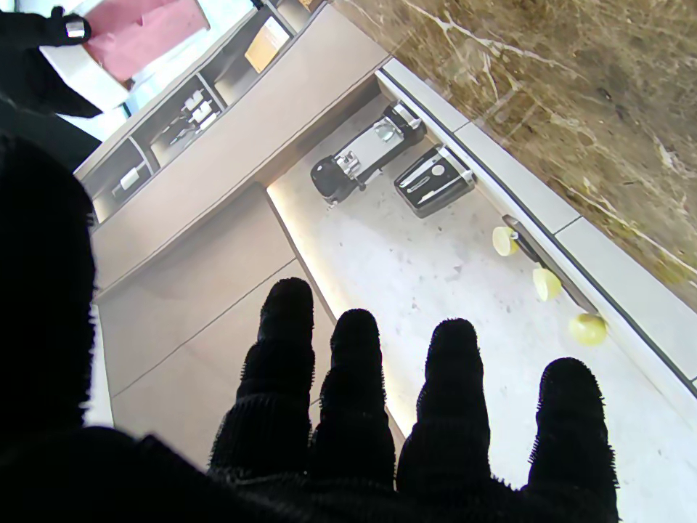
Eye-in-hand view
- Is the surface at (614, 144) less than 100 mm away from where the picture was taken?
A) Yes
B) No
- B)
- Determine whether the surface at (401, 206) is located at a distance greater than 1200 mm from the camera.
A) Yes
B) No
- B)
- From where this photo was taken, how far away is the surface at (267, 201)?
A) 463 mm
B) 823 mm
- B)
- What is the distance between the surface at (343, 54) and the surface at (642, 77), measured point to point?
A) 1227 mm
B) 750 mm
- B)
- Is the surface at (642, 77) farther from the camera than the surface at (493, 273)?
A) No
B) Yes
- A)
- Give me the range from the camera to the surface at (424, 45).
A) 519 mm
B) 276 mm
- A)
- please estimate depth for the surface at (343, 54)
A) 885 mm
B) 474 mm
- A)
